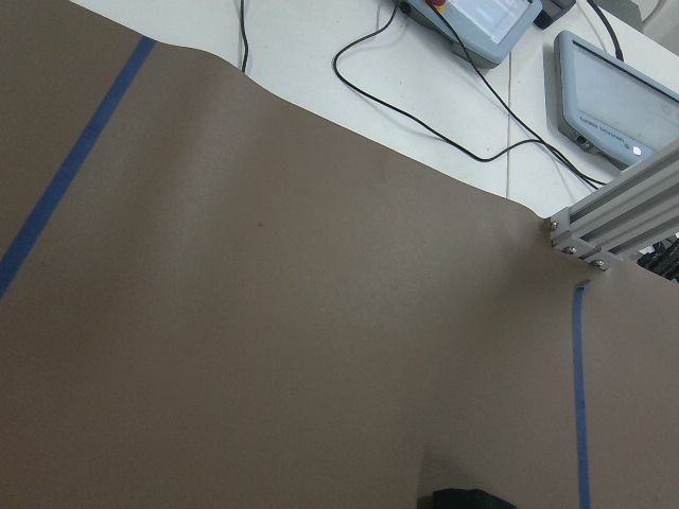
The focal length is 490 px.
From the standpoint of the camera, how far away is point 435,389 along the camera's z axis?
0.337m

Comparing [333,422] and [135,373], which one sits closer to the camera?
[135,373]

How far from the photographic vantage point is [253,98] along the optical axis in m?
0.380

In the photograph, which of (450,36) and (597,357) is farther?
(450,36)

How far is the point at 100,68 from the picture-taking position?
33.8cm

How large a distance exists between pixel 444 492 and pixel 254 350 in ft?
0.475

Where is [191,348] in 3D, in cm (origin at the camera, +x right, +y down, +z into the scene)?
(-8.6, 5.3, 28.6)

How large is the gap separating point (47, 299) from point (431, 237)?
0.267m

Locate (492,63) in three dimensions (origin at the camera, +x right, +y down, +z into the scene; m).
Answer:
(0.214, -0.272, 0.690)

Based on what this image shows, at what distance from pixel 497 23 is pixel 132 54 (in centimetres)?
55.6

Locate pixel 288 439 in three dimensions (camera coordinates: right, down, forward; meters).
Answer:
(-0.030, 0.106, 0.286)

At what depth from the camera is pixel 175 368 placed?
0.910 feet

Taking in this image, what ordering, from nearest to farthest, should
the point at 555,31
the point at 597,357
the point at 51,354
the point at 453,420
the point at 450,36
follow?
the point at 51,354 → the point at 453,420 → the point at 597,357 → the point at 450,36 → the point at 555,31

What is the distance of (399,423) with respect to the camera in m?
0.316

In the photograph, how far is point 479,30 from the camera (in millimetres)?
688

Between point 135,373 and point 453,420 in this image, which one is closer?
point 135,373

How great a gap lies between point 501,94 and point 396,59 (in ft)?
0.552

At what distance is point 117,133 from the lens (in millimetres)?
323

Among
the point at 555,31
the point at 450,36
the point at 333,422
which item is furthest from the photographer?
the point at 555,31

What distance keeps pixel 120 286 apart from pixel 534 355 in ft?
0.986

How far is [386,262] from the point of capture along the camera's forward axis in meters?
0.366

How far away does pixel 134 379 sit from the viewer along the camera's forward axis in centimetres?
26.7

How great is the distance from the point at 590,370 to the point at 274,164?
0.986 ft
